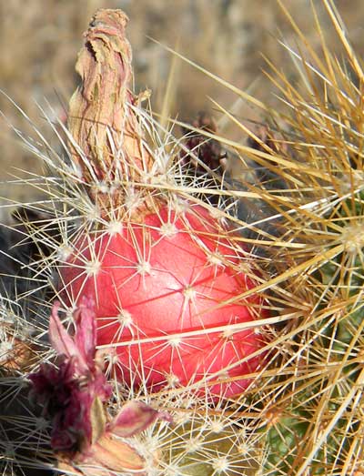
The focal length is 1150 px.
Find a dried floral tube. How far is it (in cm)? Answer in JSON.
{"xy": [106, 111], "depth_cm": 15.5}
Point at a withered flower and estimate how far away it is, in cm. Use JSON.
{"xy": [85, 400], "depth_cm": 13.7}
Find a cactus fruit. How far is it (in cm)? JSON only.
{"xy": [153, 245], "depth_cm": 15.2}
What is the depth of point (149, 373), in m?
0.152
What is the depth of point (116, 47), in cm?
15.4
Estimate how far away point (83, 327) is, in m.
0.140
